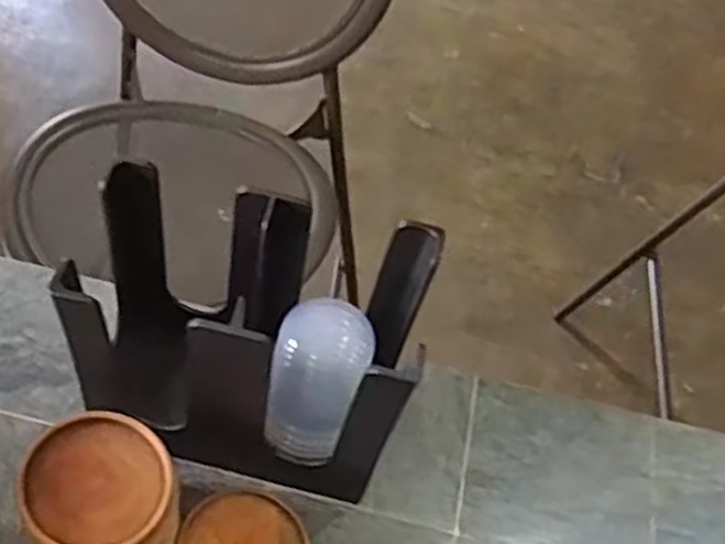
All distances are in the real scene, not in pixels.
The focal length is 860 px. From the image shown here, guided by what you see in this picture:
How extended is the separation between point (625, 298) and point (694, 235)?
0.33m

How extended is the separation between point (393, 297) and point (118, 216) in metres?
0.20

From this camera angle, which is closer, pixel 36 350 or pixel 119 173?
pixel 119 173

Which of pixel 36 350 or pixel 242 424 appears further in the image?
pixel 36 350

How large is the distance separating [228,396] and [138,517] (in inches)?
4.97

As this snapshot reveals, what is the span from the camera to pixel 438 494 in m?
0.68

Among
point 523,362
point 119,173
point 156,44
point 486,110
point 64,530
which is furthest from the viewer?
point 486,110

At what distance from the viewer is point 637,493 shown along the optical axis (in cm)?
70.8

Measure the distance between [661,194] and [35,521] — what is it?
6.216 ft

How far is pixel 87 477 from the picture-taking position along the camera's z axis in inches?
20.89

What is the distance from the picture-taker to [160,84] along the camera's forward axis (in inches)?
79.29

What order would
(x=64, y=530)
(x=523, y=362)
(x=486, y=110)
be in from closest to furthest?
1. (x=64, y=530)
2. (x=523, y=362)
3. (x=486, y=110)

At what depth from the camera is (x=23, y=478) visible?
52.5 centimetres

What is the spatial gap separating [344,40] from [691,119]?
1499 millimetres

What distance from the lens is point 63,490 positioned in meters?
0.52

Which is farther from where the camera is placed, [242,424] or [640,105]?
[640,105]

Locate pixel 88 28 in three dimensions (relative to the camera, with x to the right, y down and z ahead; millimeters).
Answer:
(-721, -639, 2238)

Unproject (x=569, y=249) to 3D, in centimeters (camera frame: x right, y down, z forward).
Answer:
(46.0, -4.7, 203.1)

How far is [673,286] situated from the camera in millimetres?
2204

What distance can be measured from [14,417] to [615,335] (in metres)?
1.53

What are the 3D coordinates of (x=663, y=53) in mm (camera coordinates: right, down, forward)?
(781, -569, 2433)

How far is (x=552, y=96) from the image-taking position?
232.3 centimetres

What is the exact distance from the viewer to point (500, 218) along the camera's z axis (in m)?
2.07
